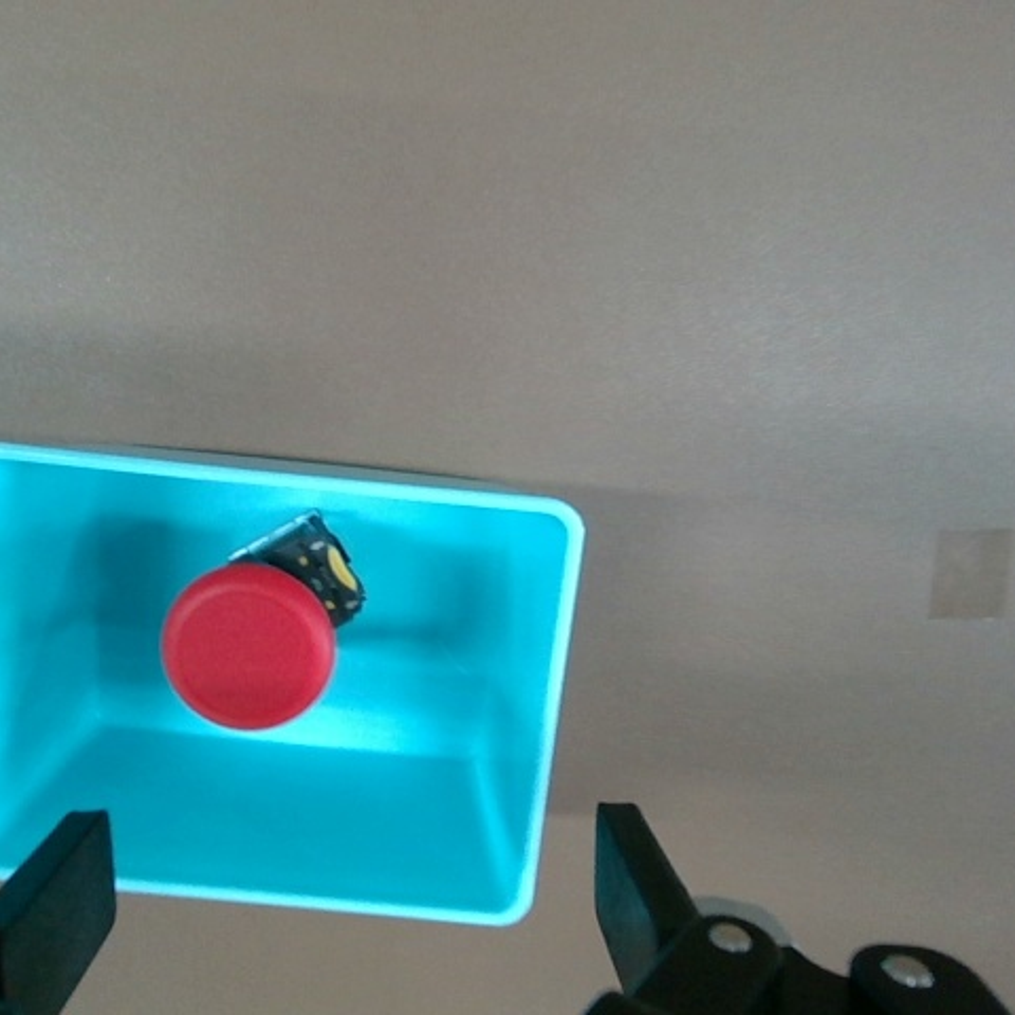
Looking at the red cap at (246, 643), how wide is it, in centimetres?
I'd estimate 4.0 cm.
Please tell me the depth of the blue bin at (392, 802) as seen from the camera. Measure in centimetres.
Its depth is about 25.8 cm.
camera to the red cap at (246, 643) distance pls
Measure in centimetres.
About 19.2 cm.
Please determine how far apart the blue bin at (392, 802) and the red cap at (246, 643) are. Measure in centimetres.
About 9.5 cm apart.
